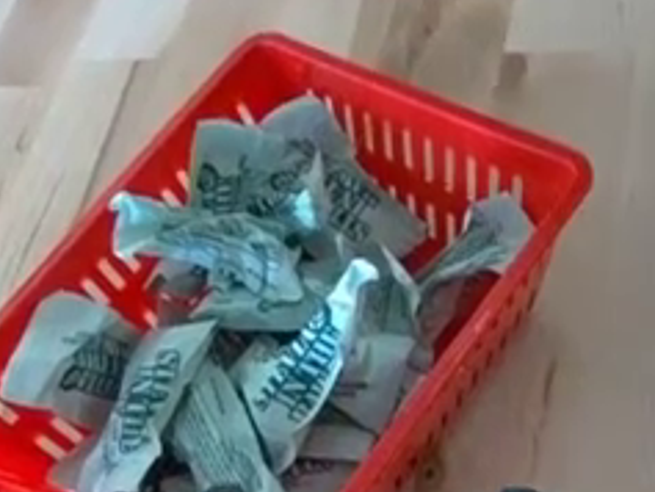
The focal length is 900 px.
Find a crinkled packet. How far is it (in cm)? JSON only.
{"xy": [67, 366], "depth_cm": 23.6}
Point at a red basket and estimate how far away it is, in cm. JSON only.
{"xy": [440, 153], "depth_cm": 24.0}
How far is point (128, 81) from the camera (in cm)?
35.0
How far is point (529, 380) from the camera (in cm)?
25.1
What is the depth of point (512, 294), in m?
0.211
